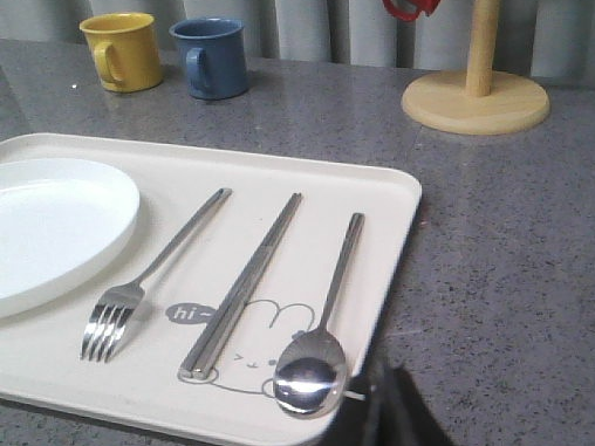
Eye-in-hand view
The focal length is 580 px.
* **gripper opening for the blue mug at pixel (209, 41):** 6.5 cm.
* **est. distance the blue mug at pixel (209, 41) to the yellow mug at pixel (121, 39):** 10.1 cm.
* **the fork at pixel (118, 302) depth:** 33.4 cm.
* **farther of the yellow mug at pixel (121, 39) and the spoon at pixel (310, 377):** The yellow mug.
